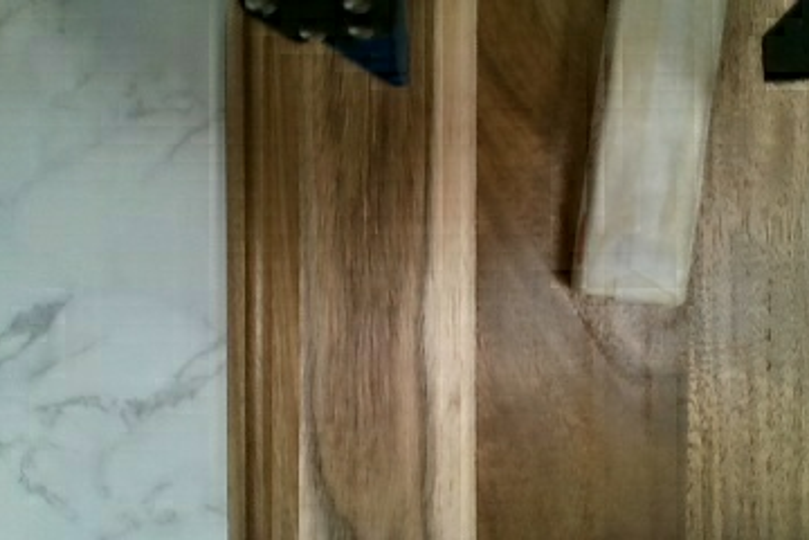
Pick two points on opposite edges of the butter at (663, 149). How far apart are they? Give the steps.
True size: about 3.5 cm
Edges: (592, 139), (705, 155)
Apparent size = sqrt((705 - 592)^2 + (155 - 139)^2) = 114 px
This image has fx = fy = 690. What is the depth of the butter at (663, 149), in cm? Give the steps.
Distance from the camera = focal length * true size / apparent size = 690 * 3.5 / 114 = 21.2 cm
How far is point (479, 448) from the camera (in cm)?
24.9
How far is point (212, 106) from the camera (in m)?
0.265
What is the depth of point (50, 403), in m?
0.279
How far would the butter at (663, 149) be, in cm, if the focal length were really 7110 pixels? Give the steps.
Distance from the camera = focal length * true size / apparent size = 7110 * 3.5 / 114 = 218.3 cm
